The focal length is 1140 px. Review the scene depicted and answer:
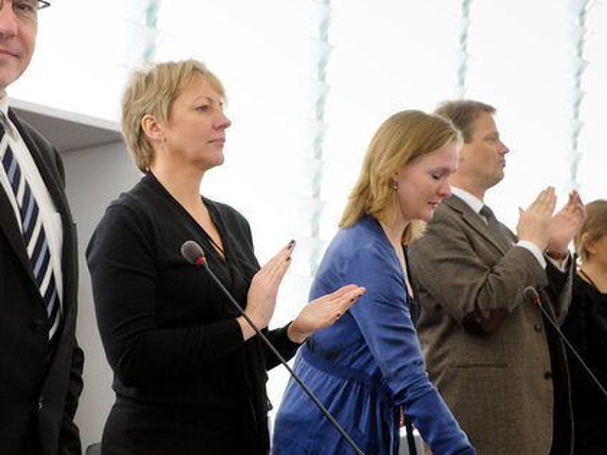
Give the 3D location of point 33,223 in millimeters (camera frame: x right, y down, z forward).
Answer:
(-352, -6, 1468)

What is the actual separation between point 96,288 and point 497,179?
1314 mm

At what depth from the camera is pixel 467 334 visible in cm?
263

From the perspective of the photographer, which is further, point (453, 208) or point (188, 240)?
point (453, 208)

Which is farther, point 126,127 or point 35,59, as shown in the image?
point 35,59

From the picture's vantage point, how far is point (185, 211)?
2078mm

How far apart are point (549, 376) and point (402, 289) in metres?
0.63

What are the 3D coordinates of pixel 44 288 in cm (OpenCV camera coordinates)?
(-34, 8, 145)

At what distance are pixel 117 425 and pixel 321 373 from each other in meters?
0.50

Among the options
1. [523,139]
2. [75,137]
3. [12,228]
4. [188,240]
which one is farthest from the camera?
[523,139]

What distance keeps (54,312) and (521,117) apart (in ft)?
15.1

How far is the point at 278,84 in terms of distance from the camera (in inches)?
180

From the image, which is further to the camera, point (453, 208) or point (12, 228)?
point (453, 208)

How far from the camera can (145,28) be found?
403 cm

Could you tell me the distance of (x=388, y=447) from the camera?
2.20 metres

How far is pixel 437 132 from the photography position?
96.8 inches

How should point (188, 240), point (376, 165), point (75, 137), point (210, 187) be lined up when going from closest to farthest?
point (188, 240) → point (376, 165) → point (75, 137) → point (210, 187)

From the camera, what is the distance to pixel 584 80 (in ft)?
20.6

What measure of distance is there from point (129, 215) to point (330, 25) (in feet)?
9.96

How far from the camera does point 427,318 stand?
270 centimetres

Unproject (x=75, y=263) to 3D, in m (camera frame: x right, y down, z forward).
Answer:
(-0.31, 0.05, 1.53)

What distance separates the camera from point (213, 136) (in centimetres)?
214

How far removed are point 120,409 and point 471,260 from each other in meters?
1.02
